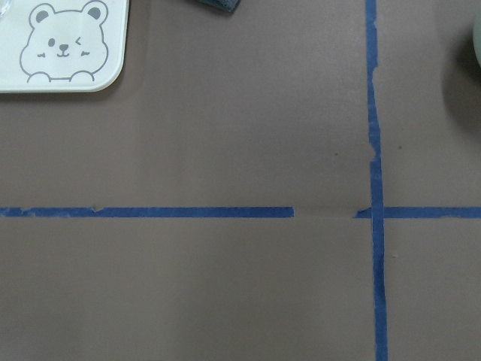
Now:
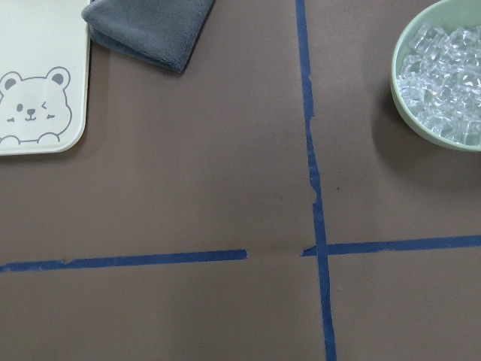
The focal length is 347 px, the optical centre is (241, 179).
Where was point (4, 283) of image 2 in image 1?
[29, 229]
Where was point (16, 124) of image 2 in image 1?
[47, 60]
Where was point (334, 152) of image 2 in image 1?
[398, 107]
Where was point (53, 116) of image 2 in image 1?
[88, 53]
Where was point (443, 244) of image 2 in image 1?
out of view
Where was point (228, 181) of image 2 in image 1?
[277, 133]
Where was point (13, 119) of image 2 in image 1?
[43, 55]
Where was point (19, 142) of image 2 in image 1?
[50, 79]
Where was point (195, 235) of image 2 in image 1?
[237, 188]
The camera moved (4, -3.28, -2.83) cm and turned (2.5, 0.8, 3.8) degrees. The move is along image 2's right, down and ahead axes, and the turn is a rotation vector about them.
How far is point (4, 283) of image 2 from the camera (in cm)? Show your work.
In image 1: (29, 229)
Lens distortion: small
With the camera's turn undone = (29, 229) rotated by (-2.5, -0.8, -3.8) degrees = (25, 259)
Disparity in y = 259 - 283 = -24 px
Pixels from centre = 259 - 179 = 80 px
Depth = (focal length × move down - pixels from centre × move ahead) / disparity = (347 × (-3.28) - 80 × (-2.83)) / (-24) = (-1138.16 - (-226.4)) / (-24) = -911.76 / (-24) = 38.0 cm
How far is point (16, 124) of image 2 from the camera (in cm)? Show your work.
In image 1: (47, 60)
Lens distortion: small
With the camera's turn undone = (47, 60) rotated by (-2.5, -0.8, -3.8) degrees = (36, 89)
Disparity in y = 89 - 124 = -35 px
Pixels from centre = 89 - 179 = -90 px
Depth = (focal length × move down - pixels from centre × move ahead) / disparity = (347 × (-3.28) - (-90) × (-2.83)) / (-35) = (-1138.16 - 254.7) / (-35) = -1392.86 / (-35) = 39.8 cm
